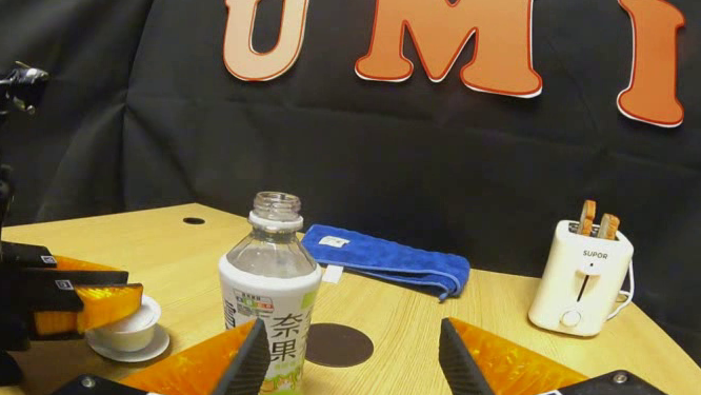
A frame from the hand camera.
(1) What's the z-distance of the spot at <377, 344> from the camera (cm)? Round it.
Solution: 35cm
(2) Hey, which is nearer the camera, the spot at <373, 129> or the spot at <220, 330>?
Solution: The spot at <220, 330>
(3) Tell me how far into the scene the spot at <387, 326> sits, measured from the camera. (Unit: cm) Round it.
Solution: 39cm
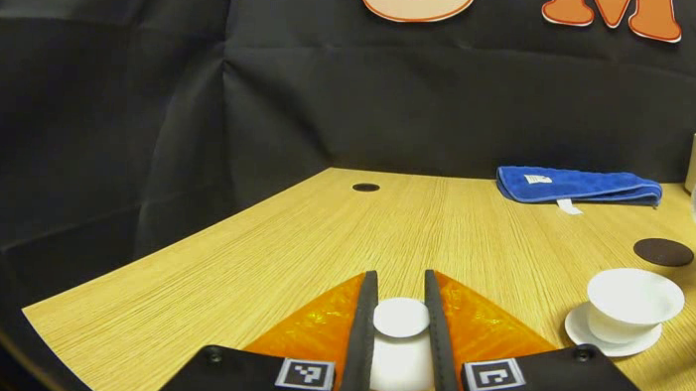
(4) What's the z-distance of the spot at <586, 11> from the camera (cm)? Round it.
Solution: 42cm
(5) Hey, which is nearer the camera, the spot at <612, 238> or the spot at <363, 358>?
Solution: The spot at <363, 358>
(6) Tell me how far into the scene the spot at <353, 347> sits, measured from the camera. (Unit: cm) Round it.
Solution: 9cm
